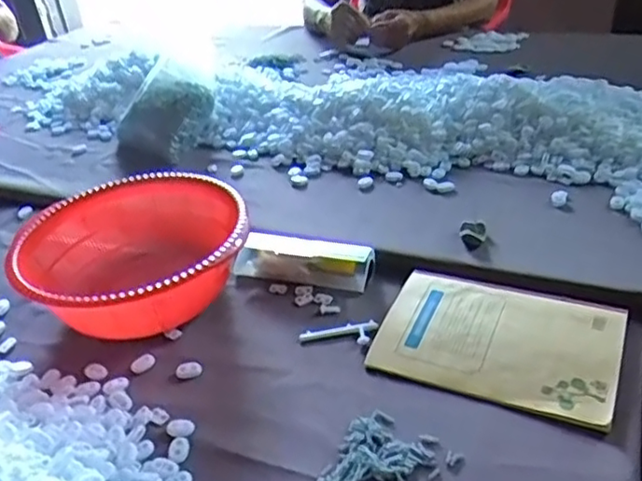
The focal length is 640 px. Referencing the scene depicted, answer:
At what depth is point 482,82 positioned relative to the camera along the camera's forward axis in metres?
0.98

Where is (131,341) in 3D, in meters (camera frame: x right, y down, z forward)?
(-0.190, 0.101, 0.641)

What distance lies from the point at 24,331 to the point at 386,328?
0.39 meters

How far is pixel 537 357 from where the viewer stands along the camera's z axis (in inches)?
21.89

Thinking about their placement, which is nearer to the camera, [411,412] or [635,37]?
[411,412]

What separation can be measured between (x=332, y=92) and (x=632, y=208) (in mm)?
495

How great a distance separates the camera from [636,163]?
2.699 feet

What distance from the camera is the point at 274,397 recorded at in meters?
0.56

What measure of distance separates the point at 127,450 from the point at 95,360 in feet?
0.44

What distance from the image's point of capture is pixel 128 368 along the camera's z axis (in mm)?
618

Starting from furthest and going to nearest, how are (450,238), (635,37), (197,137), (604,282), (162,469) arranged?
(635,37), (197,137), (450,238), (604,282), (162,469)

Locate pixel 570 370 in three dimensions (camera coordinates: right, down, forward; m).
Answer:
(0.213, 0.111, 0.539)

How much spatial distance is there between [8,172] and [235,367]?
64.3cm

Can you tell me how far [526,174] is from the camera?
0.85 meters

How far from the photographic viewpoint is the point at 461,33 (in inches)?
60.30

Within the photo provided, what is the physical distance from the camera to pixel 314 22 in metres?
1.54

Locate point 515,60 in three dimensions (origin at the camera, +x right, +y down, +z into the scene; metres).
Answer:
(0.413, -0.384, 1.345)

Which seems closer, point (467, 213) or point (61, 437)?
point (61, 437)

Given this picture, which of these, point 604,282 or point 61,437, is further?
point 604,282

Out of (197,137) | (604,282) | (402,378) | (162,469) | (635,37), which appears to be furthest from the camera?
(635,37)

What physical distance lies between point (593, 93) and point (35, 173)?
0.87 meters

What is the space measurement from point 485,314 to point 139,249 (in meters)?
0.46

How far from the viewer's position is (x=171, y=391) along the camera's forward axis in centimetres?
58.3
